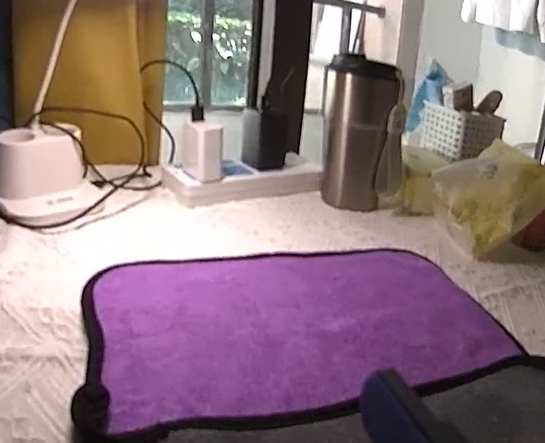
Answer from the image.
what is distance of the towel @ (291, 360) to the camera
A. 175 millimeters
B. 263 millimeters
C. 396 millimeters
B.
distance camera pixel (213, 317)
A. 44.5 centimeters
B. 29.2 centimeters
B.
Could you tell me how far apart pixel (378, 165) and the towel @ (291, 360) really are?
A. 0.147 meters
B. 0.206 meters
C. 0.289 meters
C.
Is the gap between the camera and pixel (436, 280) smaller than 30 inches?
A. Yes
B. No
A.
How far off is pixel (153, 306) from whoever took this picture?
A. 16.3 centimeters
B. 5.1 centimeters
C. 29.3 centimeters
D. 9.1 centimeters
C.
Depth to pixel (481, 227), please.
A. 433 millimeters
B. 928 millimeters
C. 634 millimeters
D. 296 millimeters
A.
